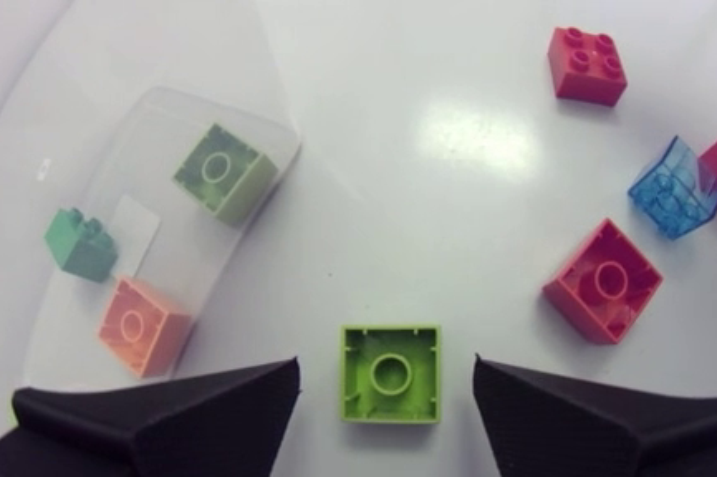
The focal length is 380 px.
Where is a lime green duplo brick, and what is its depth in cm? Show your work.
Position in the image: (391, 355)
Edges: (343, 375), (437, 375)
Apparent size = 437 - 343 = 94 px
Physical size: about 3.0 cm
Depth = focal length * physical size / apparent size = 380 * 3.0 / 94 = 12.1 cm
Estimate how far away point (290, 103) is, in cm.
16.6
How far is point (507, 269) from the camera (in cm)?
13.8
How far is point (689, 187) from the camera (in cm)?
10.4
